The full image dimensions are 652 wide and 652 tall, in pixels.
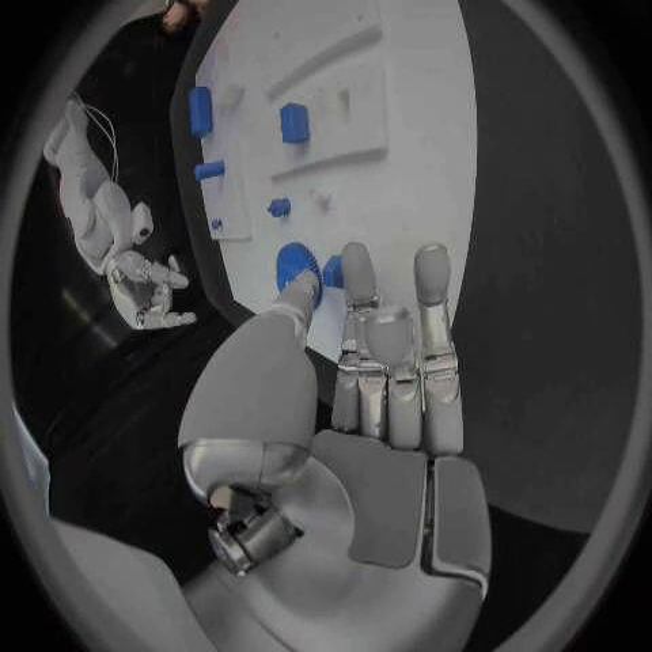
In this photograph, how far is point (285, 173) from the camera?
0.15 metres

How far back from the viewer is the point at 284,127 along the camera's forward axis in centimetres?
9.8

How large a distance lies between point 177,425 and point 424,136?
38.09 inches

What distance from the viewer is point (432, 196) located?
0.298 ft

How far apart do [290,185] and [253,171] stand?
0.201 ft

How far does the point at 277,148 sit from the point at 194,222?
414mm

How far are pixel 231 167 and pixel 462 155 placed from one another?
0.24 metres

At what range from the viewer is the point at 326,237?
0.16m

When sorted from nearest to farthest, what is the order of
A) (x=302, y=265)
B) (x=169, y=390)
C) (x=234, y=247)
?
(x=302, y=265) < (x=234, y=247) < (x=169, y=390)

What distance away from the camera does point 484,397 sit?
0.12 meters

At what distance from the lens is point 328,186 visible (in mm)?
133

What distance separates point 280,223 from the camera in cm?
18.3

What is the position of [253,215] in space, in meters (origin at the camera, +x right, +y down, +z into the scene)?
(-0.094, -0.111, 0.204)

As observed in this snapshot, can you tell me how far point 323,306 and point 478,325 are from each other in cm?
14.4

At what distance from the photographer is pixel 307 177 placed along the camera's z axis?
0.14 meters

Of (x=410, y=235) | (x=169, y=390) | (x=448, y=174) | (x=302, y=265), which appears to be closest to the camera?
(x=448, y=174)

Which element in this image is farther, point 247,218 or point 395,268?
point 247,218

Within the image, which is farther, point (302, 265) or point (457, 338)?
point (302, 265)

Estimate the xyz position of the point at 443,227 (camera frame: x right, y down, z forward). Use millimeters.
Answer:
(69, -49, 94)

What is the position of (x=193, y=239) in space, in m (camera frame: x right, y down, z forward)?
(-0.406, -0.210, 0.444)

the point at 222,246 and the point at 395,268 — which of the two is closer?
the point at 395,268

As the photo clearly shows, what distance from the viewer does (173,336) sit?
3.352 ft

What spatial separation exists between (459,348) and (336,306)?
11.6 centimetres
